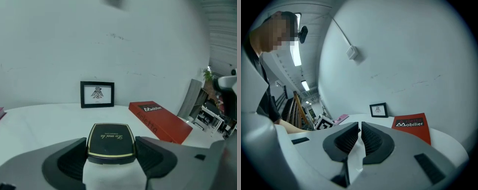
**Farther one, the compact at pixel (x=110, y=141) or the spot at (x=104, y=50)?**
The spot at (x=104, y=50)

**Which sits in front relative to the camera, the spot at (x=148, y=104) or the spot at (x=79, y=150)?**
The spot at (x=79, y=150)

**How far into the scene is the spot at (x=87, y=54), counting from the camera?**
26.9 centimeters

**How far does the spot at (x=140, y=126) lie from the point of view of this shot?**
25.0 centimeters

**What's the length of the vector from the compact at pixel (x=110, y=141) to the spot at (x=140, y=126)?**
19.1 centimeters

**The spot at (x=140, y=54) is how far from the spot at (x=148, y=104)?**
25.3 centimeters

